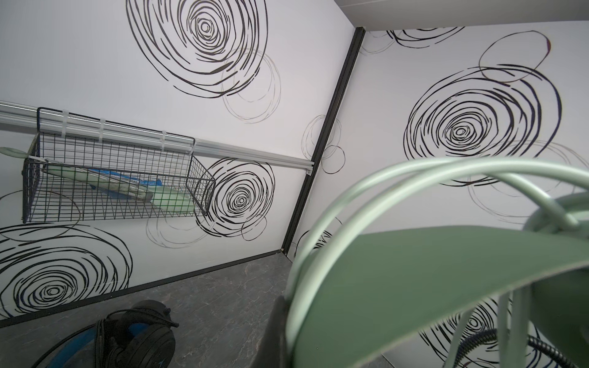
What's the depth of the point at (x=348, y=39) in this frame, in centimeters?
about 79.0 cm

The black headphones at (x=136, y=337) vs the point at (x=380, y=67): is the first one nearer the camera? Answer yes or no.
yes

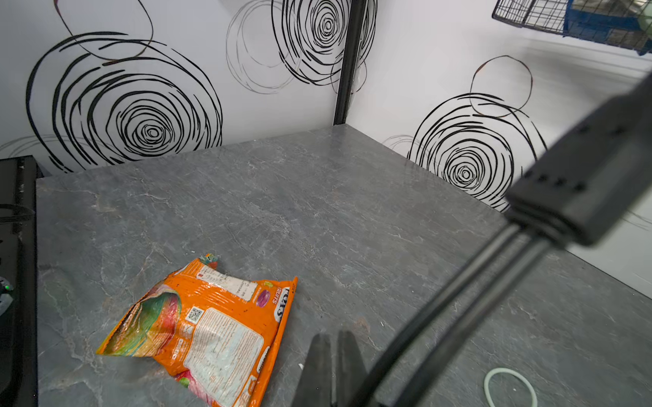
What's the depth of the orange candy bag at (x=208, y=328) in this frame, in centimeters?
about 23.3 cm

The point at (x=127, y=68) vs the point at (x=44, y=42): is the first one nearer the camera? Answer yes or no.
no

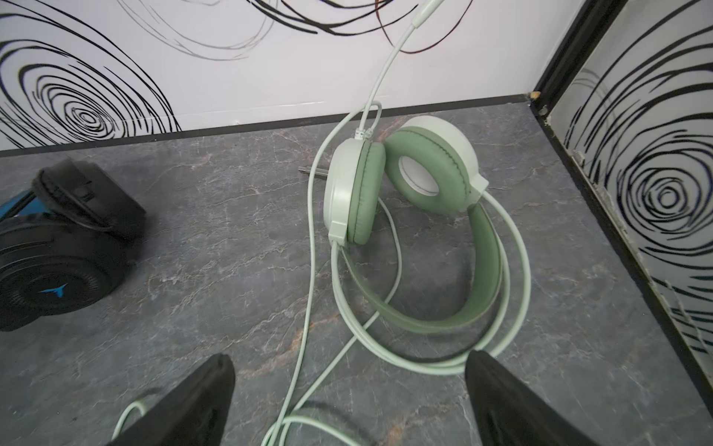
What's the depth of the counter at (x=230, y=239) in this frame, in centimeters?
about 30.9 cm

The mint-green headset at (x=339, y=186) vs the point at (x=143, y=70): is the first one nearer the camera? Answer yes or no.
yes

